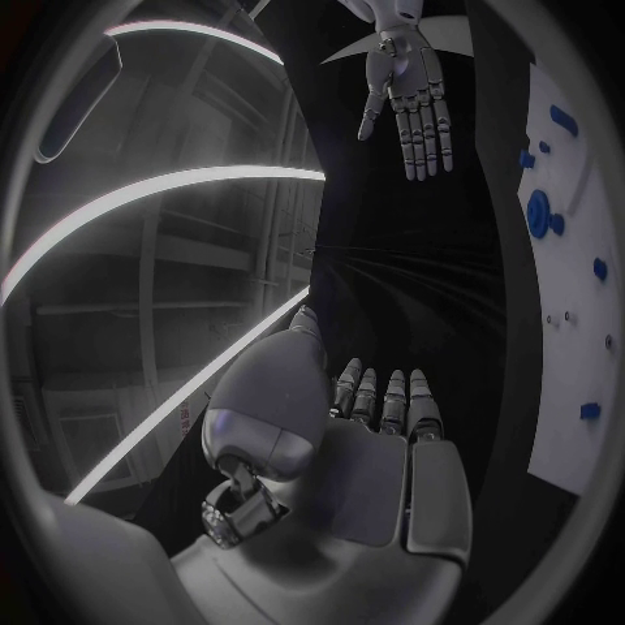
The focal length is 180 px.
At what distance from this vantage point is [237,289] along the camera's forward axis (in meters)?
2.422

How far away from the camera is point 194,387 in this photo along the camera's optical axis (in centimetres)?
120.6

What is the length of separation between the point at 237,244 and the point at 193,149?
1197mm

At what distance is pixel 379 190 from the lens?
1107 millimetres

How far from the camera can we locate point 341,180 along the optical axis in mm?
1342

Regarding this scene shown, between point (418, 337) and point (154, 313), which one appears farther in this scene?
point (154, 313)

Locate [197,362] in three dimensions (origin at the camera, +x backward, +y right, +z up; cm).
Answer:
(-207.7, -160.1, -53.6)

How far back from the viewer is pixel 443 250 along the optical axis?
0.830 metres

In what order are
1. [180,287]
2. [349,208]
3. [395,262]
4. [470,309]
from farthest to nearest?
[180,287]
[349,208]
[395,262]
[470,309]

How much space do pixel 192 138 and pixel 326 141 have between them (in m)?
1.678

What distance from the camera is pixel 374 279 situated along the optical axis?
985 millimetres

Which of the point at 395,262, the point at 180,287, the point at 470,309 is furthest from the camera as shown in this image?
the point at 180,287

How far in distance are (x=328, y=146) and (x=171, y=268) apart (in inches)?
74.67

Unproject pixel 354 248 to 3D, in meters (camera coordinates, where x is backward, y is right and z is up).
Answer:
(-1.154, 0.264, 0.351)

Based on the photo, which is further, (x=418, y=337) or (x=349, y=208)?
(x=349, y=208)

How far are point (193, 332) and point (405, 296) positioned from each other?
2339 mm

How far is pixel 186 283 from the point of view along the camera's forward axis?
1.794m

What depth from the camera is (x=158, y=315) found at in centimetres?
156.7

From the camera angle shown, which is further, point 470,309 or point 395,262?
point 395,262

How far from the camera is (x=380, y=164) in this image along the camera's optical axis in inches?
41.14

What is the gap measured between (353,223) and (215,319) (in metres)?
2.018

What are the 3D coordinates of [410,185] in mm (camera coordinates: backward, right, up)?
(-966, 629, 675)

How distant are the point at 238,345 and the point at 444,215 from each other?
1707 mm
